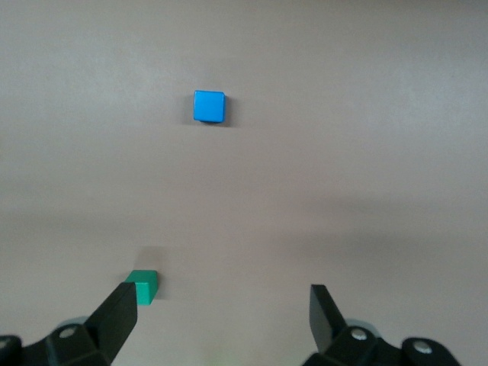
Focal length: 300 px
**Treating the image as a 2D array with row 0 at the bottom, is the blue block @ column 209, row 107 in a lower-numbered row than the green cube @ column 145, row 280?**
No

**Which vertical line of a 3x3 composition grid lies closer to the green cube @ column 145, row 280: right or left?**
Left

